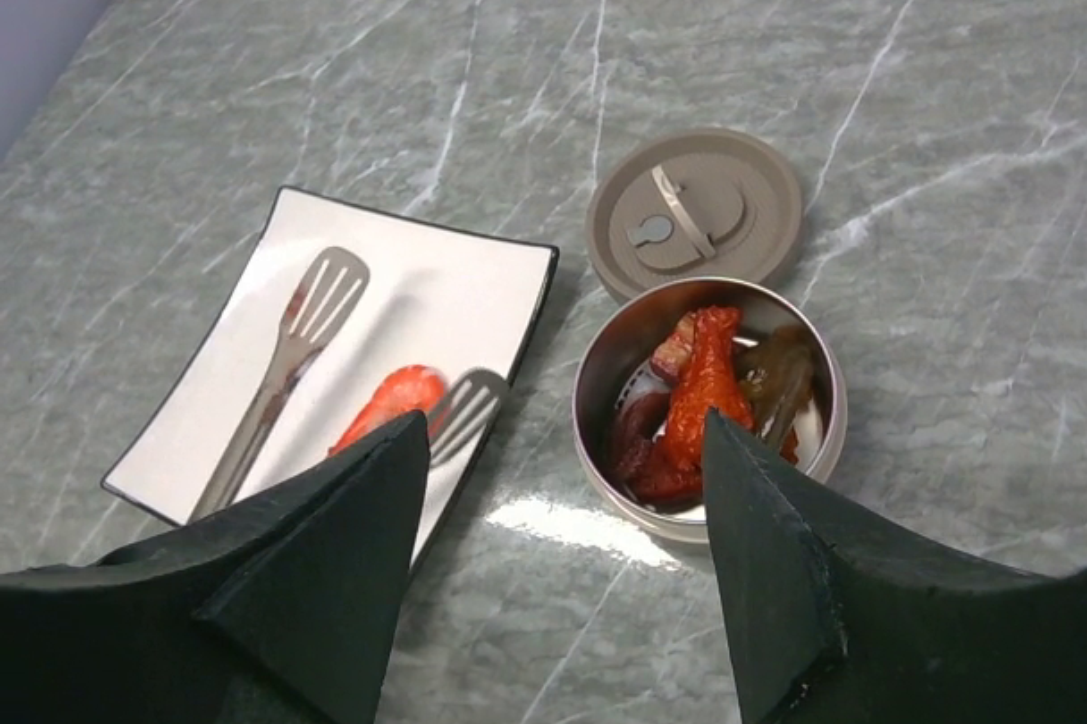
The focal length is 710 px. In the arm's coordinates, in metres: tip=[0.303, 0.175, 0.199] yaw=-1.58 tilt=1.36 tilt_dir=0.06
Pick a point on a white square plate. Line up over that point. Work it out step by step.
White square plate: pixel (451, 303)
Where the gripper would land: (708, 572)
Gap right in the image ≈ -0.130 m
Gap up in the image ≈ 0.148 m
Image right, in the arm's axes = (cos(yaw), sin(yaw)) = (cos(-1.58), sin(-1.58)) = (-0.009, -1.000)
Image up, in the arm's axes = (-sin(yaw), cos(yaw)) = (1.000, -0.009)
Move = gap right × image right + gap up × image up = -0.130 × (-0.009, -1.000) + 0.148 × (1.000, -0.009) = (0.149, 0.129) m
Target = tip + move = (0.303, 0.175) + (0.149, 0.129) = (0.452, 0.304) m
Distance to move = √(0.149² + 0.129²) = 0.197 m
Lined up already (within 0.02 m)? 0.197 ≥ 0.02, so no
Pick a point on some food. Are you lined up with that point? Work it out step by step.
Food: pixel (415, 387)
Where the gripper would land: (708, 572)
Gap right in the image ≈ -0.145 m
Gap up in the image ≈ 0.098 m
Image right, in the arm's axes = (cos(yaw), sin(yaw)) = (cos(-1.58), sin(-1.58)) = (-0.009, -1.000)
Image up, in the arm's axes = (-sin(yaw), cos(yaw)) = (1.000, -0.009)
Move = gap right × image right + gap up × image up = -0.145 × (-0.009, -1.000) + 0.098 × (1.000, -0.009) = (0.099, 0.144) m
Target = tip + move = (0.303, 0.175) + (0.099, 0.144) = (0.402, 0.319) m
Distance to move = √(0.099² + 0.144²) = 0.175 m
Lined up (within 0.02 m)? 0.175 ≥ 0.02, so no
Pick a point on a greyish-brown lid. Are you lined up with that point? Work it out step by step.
Greyish-brown lid: pixel (705, 202)
Where the gripper would land: (708, 572)
Gap right in the image ≈ 0.014 m
Gap up in the image ≈ 0.187 m
Image right, in the arm's axes = (cos(yaw), sin(yaw)) = (cos(-1.58), sin(-1.58)) = (-0.009, -1.000)
Image up, in the arm's axes = (-sin(yaw), cos(yaw)) = (1.000, -0.009)
Move = gap right × image right + gap up × image up = 0.014 × (-0.009, -1.000) + 0.187 × (1.000, -0.009) = (0.187, -0.016) m
Target = tip + move = (0.303, 0.175) + (0.187, -0.016) = (0.490, 0.159) m
Distance to move = √(0.187² + (-0.016)²) = 0.188 m
Lined up (within 0.02 m)? 0.188 ≥ 0.02, so no
